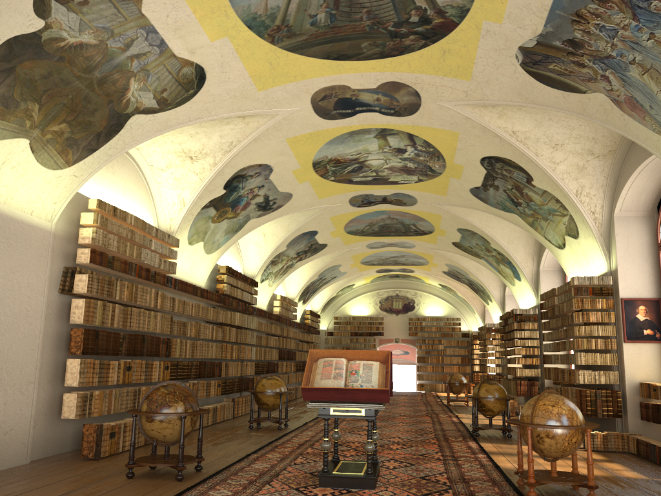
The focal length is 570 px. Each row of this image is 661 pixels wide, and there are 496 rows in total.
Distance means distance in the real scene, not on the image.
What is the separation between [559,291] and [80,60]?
12.2 m

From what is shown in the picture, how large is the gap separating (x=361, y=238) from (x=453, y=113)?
45.3 feet

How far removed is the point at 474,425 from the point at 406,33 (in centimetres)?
985

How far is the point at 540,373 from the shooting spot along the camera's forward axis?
2072 cm

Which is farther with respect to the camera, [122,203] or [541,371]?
[541,371]

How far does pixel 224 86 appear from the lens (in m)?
11.1

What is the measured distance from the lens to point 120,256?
12.2 m

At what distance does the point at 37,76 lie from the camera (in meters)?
8.43

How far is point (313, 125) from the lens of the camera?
1376 cm

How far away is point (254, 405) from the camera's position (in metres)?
20.1

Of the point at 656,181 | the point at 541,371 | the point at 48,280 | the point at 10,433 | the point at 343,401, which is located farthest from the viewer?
the point at 541,371

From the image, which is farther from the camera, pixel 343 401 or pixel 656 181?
pixel 656 181

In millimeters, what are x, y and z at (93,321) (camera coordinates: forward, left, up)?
(10740, 4439, -1172)

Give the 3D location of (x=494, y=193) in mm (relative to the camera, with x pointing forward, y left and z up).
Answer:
(16604, -4747, 1915)

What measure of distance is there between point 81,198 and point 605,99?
9879 millimetres

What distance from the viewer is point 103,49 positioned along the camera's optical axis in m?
8.81

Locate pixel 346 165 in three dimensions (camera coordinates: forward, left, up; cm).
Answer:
(1667, -48, 275)

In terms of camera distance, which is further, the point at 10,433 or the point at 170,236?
the point at 170,236

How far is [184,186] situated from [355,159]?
15.9ft

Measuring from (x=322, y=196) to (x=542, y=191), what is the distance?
24.2 feet

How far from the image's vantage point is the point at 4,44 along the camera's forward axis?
7681 mm

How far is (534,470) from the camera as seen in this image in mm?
8581

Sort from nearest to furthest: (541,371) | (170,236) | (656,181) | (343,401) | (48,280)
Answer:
(343,401)
(48,280)
(656,181)
(170,236)
(541,371)
